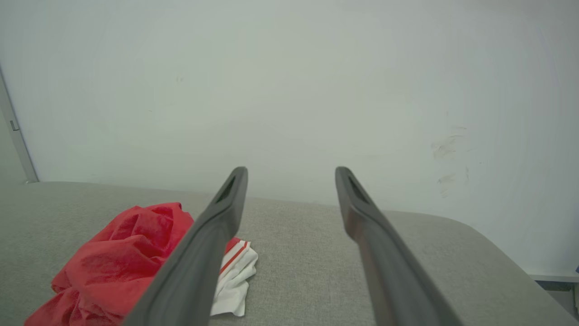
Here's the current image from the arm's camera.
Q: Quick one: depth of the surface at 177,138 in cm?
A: 66.3 cm
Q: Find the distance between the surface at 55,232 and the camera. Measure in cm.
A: 33.8 cm
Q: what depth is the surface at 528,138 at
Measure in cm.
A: 54.6 cm
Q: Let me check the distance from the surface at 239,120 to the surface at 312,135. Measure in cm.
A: 20.9 cm
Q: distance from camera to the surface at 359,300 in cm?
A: 25.8 cm
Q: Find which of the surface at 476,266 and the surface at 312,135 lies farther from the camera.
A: the surface at 312,135
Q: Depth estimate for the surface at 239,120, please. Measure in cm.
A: 62.3 cm
